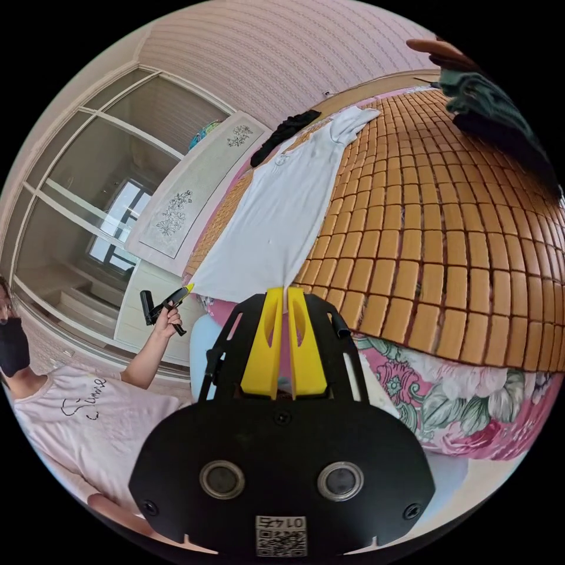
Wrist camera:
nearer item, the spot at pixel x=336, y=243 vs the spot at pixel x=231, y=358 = the spot at pixel x=231, y=358
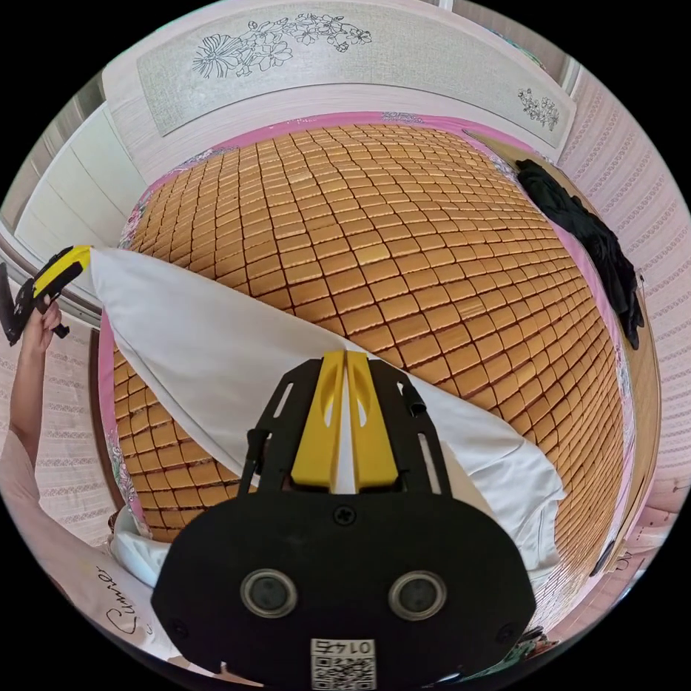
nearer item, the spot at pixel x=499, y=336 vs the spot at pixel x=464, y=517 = the spot at pixel x=464, y=517
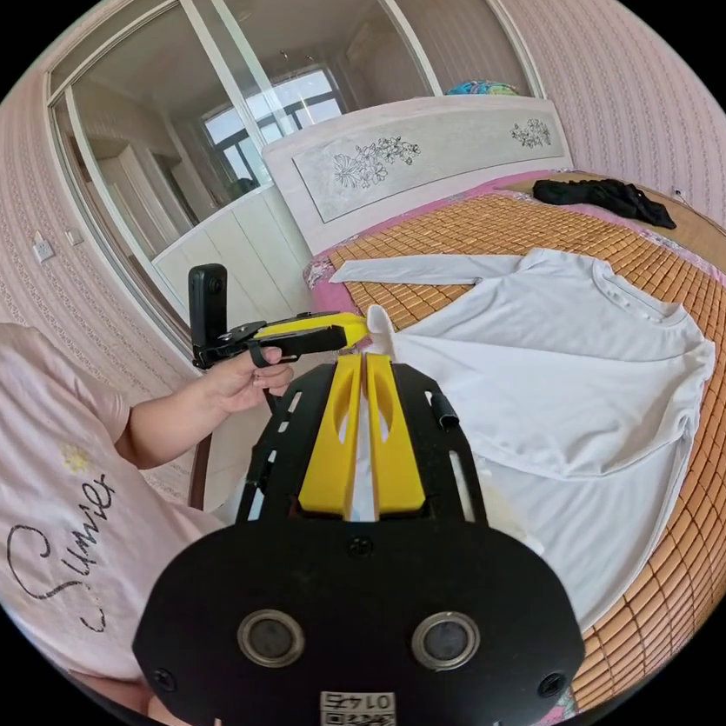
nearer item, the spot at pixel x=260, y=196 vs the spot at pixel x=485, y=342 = the spot at pixel x=485, y=342
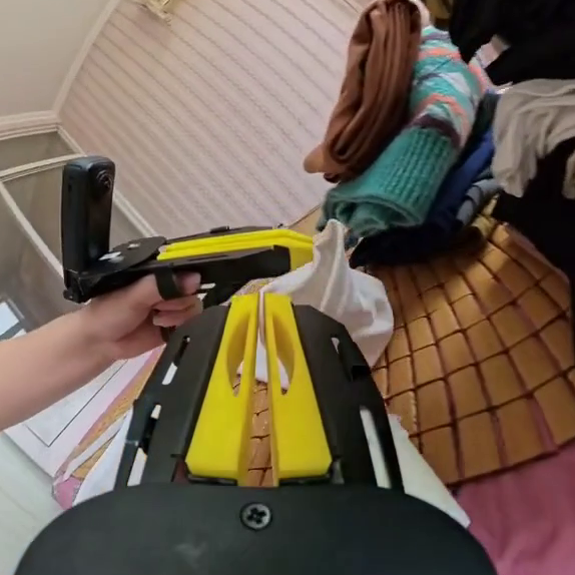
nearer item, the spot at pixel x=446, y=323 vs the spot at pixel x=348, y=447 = the spot at pixel x=348, y=447
